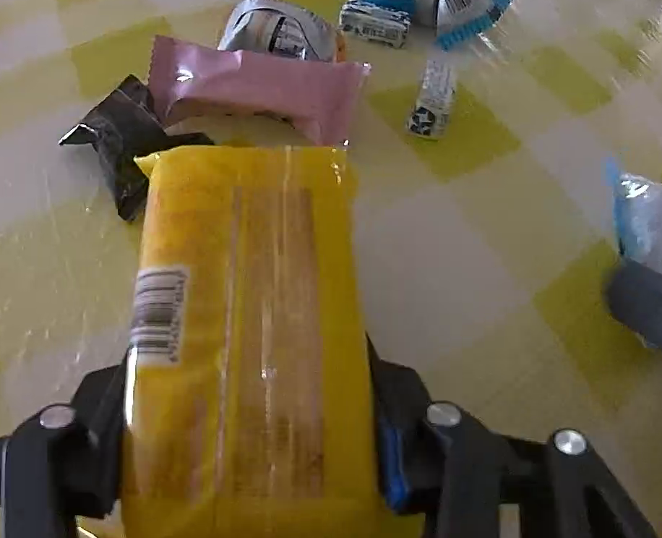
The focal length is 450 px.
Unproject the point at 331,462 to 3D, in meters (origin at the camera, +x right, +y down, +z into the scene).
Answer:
(0.001, 0.036, 0.077)

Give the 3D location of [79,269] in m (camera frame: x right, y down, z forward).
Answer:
(-0.082, 0.002, 0.130)

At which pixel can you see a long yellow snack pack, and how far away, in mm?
(245, 309), 90 mm

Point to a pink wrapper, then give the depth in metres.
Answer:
[261,89], 0.149 metres

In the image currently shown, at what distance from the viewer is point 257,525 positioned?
0.226ft

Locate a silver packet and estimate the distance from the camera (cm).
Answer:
(275, 28), 16.4 cm

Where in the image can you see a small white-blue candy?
(431, 99)

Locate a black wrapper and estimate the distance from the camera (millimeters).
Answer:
(116, 137), 141 millimeters

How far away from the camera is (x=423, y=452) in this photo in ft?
0.255

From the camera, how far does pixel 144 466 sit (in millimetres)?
71

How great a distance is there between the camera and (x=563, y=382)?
0.135 metres

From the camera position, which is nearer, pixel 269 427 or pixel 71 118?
pixel 269 427

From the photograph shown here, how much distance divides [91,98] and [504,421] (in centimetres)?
20.7

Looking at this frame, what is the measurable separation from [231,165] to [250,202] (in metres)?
0.012

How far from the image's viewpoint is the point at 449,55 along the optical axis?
215 millimetres

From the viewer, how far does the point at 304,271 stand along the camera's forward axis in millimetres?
98

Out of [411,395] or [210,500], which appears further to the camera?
[411,395]

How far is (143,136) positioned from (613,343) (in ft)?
0.626

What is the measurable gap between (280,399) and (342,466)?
1.7cm

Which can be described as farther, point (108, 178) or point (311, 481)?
point (108, 178)

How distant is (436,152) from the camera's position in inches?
6.94

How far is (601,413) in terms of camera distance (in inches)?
5.15
